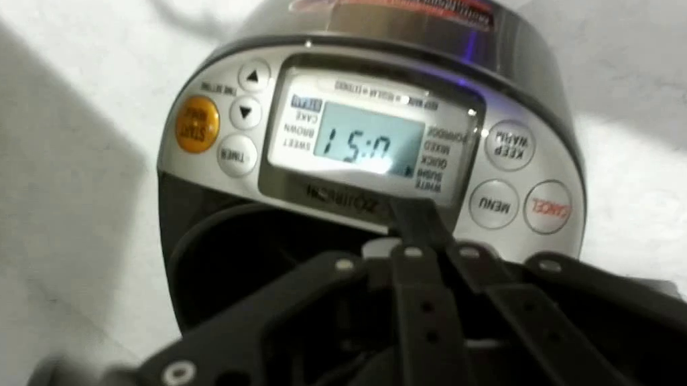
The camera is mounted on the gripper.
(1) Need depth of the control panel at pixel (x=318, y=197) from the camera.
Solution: About 197mm.
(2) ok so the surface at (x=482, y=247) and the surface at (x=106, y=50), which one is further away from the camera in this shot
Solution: The surface at (x=106, y=50).
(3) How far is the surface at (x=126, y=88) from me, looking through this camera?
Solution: About 430mm.
